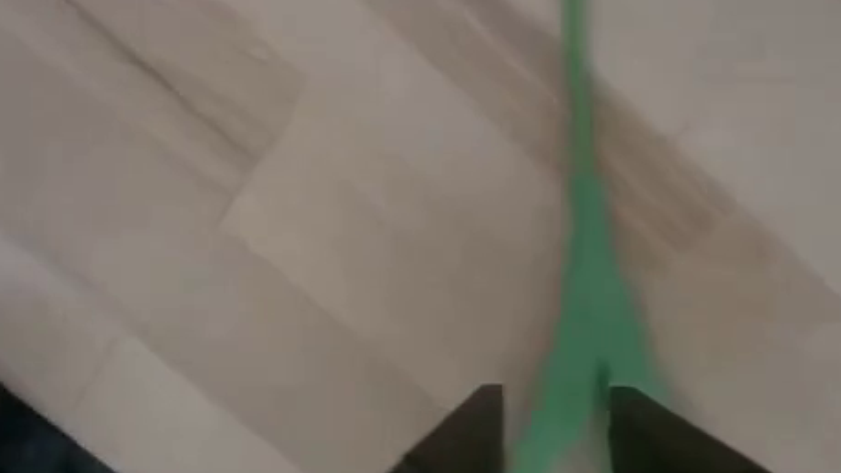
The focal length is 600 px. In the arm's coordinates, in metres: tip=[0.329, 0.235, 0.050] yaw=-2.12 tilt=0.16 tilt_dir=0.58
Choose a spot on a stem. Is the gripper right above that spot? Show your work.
Stem: at (579, 319)
Where the gripper would land: (572, 316)
Offset right in the image ≈ 0.002 m
Offset up in the image ≈ -0.001 m
Image right, in the arm's axes = (cos(yaw), sin(yaw)) = (cos(-2.12), sin(-2.12)) = (-0.522, -0.853)
Image up, in the arm's axes = (-sin(yaw), cos(yaw)) = (0.853, -0.522)
Move = offset right × image right + offset up × image up = 0.002 × (-0.522, -0.853) + (-0.001) × (0.853, -0.522) = (-0.002, -0.001) m
Target = tip + move = (0.329, 0.235) + (-0.002, -0.001) = (0.327, 0.234) m
Distance to move = √((-0.002)² + (-0.001)²) = 0.002 m
Lined up (within 0.02 m)? 0.002 < 0.02, so yes
